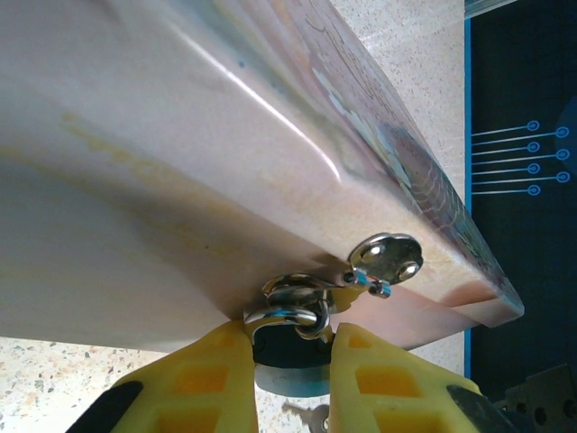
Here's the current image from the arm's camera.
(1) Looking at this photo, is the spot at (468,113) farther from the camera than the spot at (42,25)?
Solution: Yep
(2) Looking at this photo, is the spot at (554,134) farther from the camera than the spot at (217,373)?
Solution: Yep
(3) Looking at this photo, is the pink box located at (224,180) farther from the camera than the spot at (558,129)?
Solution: Nope
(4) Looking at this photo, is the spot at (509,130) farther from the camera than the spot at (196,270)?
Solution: Yep
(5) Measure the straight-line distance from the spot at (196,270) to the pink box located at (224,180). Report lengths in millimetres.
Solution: 27
